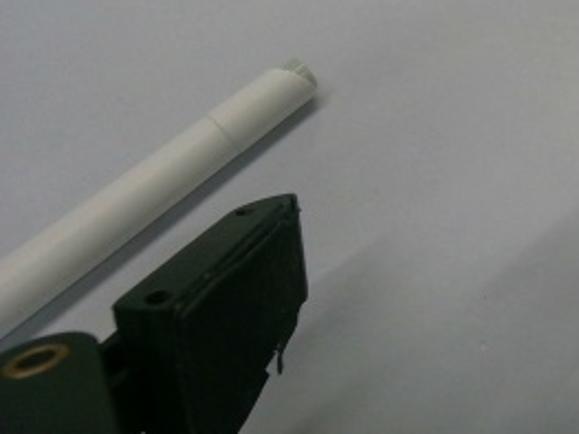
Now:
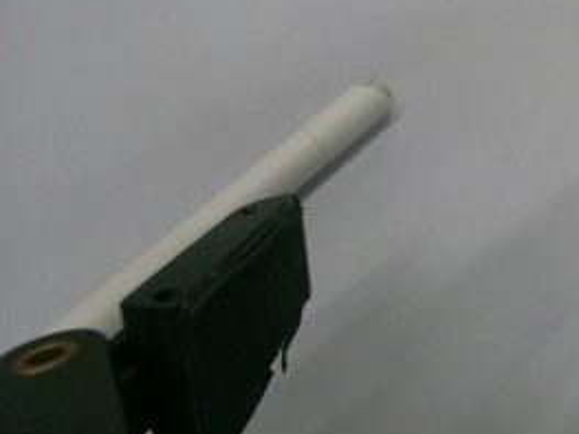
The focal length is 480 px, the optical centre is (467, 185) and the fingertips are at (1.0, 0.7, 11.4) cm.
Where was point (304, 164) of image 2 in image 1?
[209, 154]
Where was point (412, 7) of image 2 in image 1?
out of view
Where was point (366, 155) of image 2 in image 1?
[285, 146]
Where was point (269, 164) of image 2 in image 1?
[168, 153]
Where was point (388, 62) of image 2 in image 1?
[312, 45]
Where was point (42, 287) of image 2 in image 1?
out of view
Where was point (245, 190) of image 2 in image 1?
[136, 183]
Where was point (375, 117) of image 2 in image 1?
[295, 105]
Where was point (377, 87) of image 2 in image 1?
[297, 70]
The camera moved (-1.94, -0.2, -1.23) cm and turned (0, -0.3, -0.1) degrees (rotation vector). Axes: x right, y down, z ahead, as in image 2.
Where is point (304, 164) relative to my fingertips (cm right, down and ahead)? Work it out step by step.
Match in image 1: (209, 154)
Lens distortion: small
Without the rotation = (209, 154) rotated by (0, 0.3, 0.1) degrees = (212, 154)
Shift in x = 212 - 304 = -92 px
Pixels from centre = 212 - 467 = -255 px
Depth = (focal length * move right - pixels from centre * move ahead) / shift = (480 * (-1.94) - (-255) * (-1.23)) / (-92) = (-931.2 - 313.65) / (-92) = -1244.85 / (-92) = 13.5 cm
Right of the camera = (x - centre x) * depth / focal length = (304 - 467) * 13.5 / 480 = -4.6 cm
Down from the camera = (y - centre y) * depth / focal length = (164 - 185) * 13.5 / 480 = -0.6 cm
Offset = (right, down, depth) - fingertips = (-4.6, -0.6, 13.5) - (1.0, 0.7, 11.4) = (-5.6, -1.3, 2.1) cm
Between the fingers? no
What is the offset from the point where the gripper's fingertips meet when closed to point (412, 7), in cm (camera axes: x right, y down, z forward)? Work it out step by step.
Match in image 1: out of view, so can't triangulate
Depth: about 17.4 cm
Right of the camera = (x - centre x) * depth / focal length = (412 - 467) * 17.4 / 480 = -2.0 cm
Down from the camera = (y - centre y) * depth / focal length = (7 - 185) * 17.4 / 480 = -6.5 cm
Offset = (right, down, depth) - fingertips = (-2.0, -6.5, 17.4) - (1.0, 0.7, 11.4) = (-3.0, -7.2, 6.0) cm
Between the fingers? no
